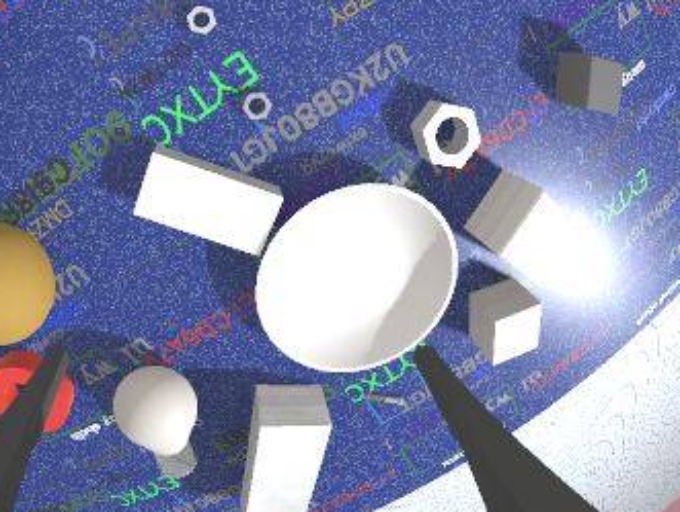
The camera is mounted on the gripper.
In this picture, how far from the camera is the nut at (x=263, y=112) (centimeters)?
Maybe 22.0 cm.
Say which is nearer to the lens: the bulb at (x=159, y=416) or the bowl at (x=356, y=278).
It looks like the bulb is nearer.
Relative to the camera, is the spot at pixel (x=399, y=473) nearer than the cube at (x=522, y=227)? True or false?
False.
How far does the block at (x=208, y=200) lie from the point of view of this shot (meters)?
I'd estimate 0.220 m.
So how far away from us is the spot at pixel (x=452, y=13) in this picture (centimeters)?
Looks like 23.0 cm.
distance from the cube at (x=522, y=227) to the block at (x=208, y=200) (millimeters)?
About 167 mm apart.
